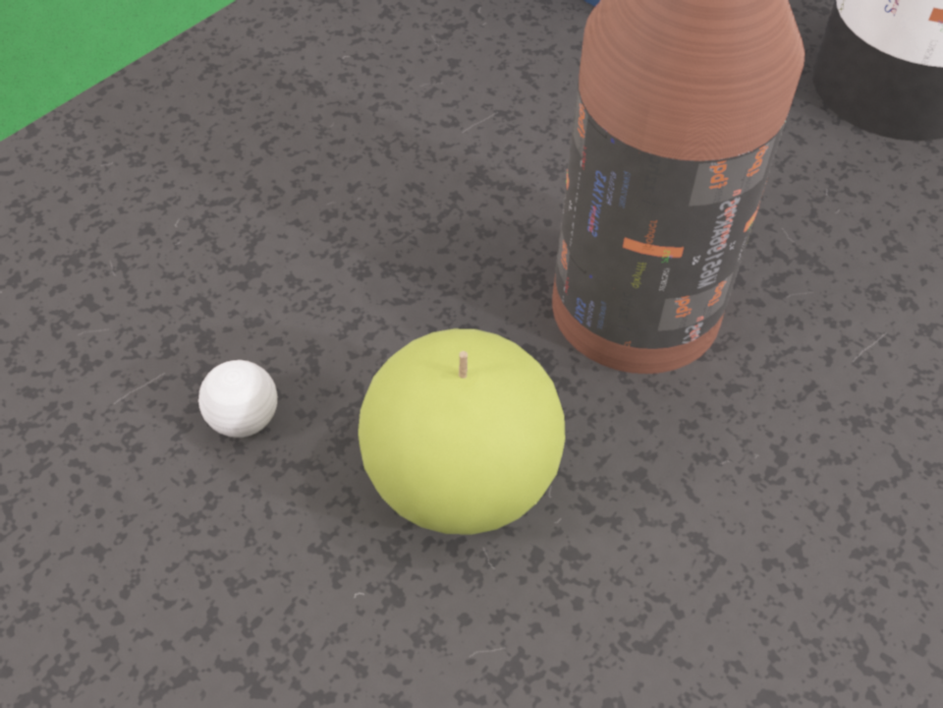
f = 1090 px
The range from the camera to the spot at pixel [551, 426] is 33 centimeters.
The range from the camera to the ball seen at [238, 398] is 36 centimeters.
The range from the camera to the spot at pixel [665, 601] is 35 centimeters.
